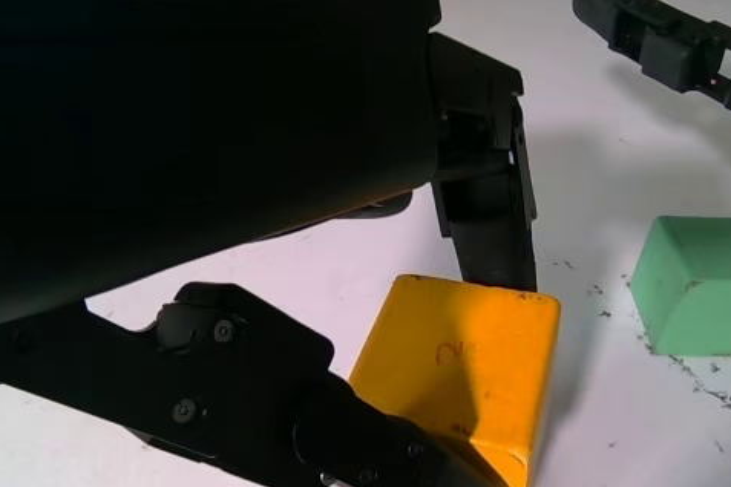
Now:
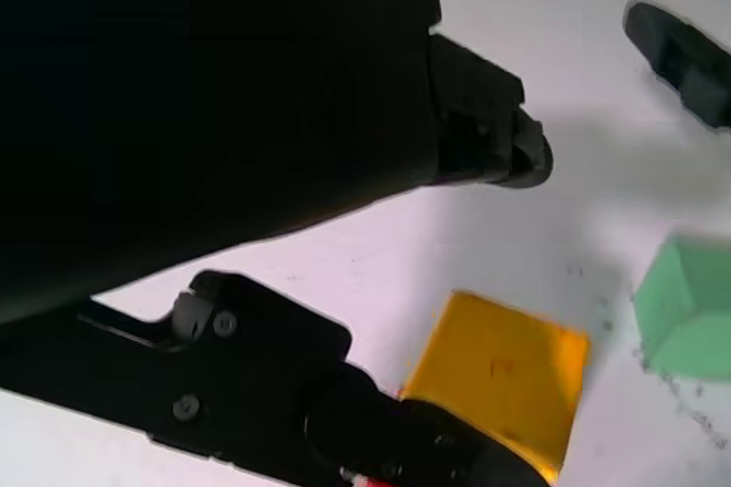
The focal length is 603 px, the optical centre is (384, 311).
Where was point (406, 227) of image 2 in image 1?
[381, 240]
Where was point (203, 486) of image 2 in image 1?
out of view
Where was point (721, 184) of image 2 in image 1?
[703, 158]
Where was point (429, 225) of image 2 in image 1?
[404, 236]
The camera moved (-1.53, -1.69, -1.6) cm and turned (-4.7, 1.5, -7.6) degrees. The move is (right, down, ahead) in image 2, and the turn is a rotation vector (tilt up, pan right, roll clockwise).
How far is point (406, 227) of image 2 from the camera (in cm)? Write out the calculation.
Match in image 1: (381, 240)
Lens distortion: small
Corrected for the turn = (381, 240) rotated by (4.7, -1.5, 7.6) degrees = (378, 189)
Disparity in y = 189 - 227 = -38 px
Pixels from centre = 189 - 311 = -122 px
Depth = (focal length * move down - pixels from centre * move ahead) / disparity = (603 * (-1.69) - (-122) * (-1.6)) / (-38) = (-1019.07 - 195.2) / (-38) = -1214.27 / (-38) = 32.0 cm
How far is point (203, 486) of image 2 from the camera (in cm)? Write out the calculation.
Match in image 1: out of view, so can't triangulate
Estimated depth ≈ 23.9 cm
